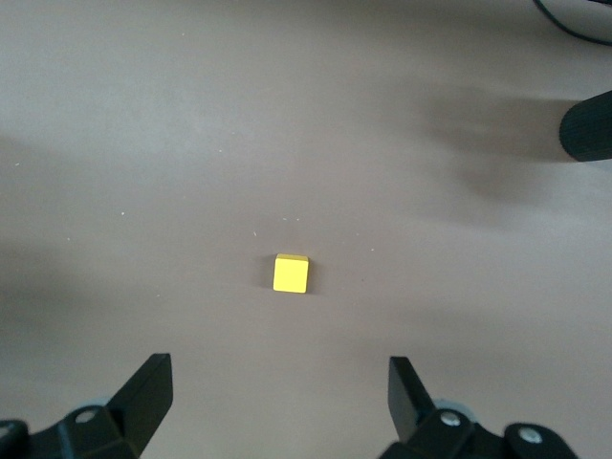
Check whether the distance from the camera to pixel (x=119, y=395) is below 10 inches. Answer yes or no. Yes.
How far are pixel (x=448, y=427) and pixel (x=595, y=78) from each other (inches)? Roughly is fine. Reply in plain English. distance from pixel (x=448, y=427) to pixel (x=595, y=78) is roughly 27 inches
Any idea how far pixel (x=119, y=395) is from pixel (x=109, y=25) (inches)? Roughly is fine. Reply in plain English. A straight line from pixel (x=119, y=395) to pixel (x=109, y=25) would be 26 inches long.
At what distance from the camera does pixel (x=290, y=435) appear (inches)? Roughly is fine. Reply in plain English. Along the camera's viewing axis, pixel (x=290, y=435) is 25 inches out.
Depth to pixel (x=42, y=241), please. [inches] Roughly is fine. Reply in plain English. In camera coordinates, pixel (x=42, y=241) has a depth of 24 inches.
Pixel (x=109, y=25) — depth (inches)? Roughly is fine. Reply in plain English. The z-distance from the camera to pixel (x=109, y=25) is 23 inches.
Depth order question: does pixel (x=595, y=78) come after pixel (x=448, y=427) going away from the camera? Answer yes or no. Yes.
